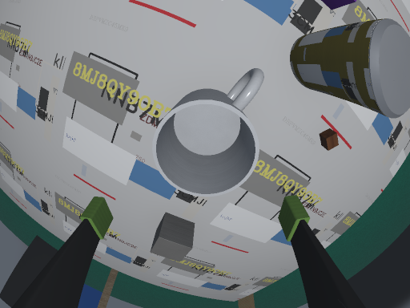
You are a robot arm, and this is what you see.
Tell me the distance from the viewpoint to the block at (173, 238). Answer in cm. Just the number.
22.8
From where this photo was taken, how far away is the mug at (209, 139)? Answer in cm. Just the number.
20.3
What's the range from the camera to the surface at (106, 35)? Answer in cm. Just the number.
15.1
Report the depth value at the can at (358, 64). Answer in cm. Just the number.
6.7
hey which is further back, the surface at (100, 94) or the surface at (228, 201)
surface at (228, 201)
